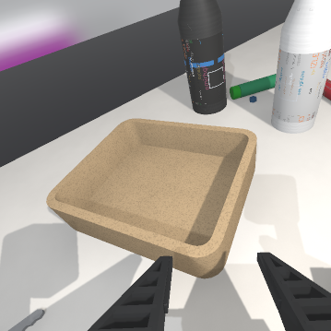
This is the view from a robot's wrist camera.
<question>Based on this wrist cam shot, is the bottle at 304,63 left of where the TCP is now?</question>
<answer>Nope.</answer>
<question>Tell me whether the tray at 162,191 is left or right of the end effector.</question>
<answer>Left.</answer>
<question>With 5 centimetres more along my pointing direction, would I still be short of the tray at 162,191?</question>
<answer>Yep.</answer>
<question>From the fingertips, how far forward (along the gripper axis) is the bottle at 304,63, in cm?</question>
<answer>12.5 centimetres.</answer>
